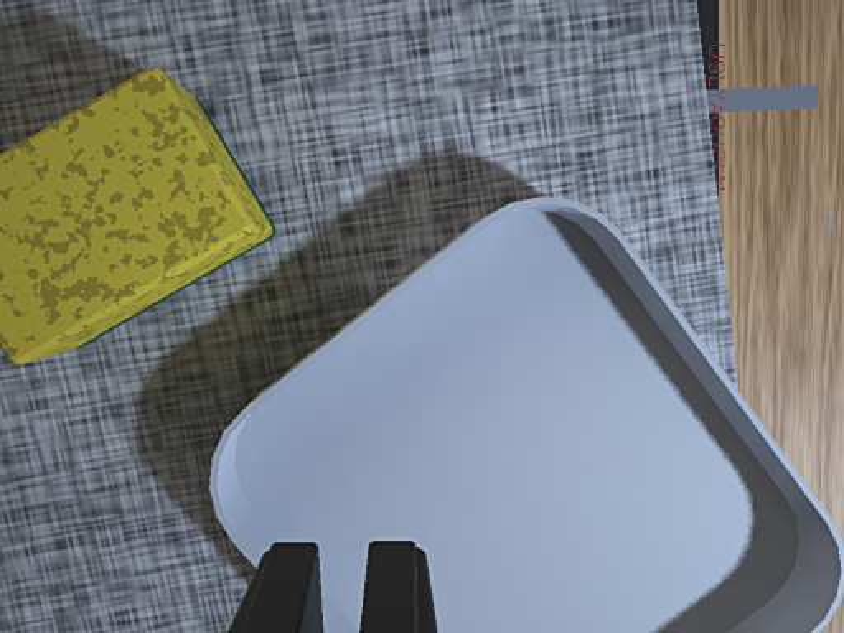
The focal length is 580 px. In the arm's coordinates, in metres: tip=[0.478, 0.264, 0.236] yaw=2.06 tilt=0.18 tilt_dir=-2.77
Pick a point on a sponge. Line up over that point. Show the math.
Sponge: at (116, 215)
Going straight down, the gripper lands at: (377, 390)
Offset right in the image: about -0.080 m
Offset up in the image: about 0.066 m
Image right, in the arm's axes = (cos(yaw), sin(yaw)) = (cos(2.06), sin(2.06)) = (-0.470, 0.883)
Image up, in the arm's axes = (-sin(yaw), cos(yaw)) = (-0.883, -0.470)
Move = offset right * image right + offset up * image up = -0.080 * (-0.470, 0.883) + 0.066 * (-0.883, -0.470) = (-0.021, -0.102) m
New position = tip + move = (0.478, 0.264) + (-0.021, -0.102) = (0.457, 0.162) m
Distance to move = sqrt((-0.021)^2 + (-0.102)^2) = 0.104 m
Lined up before the move (within 0.02 m)? 0.104 >= 0.02, so no
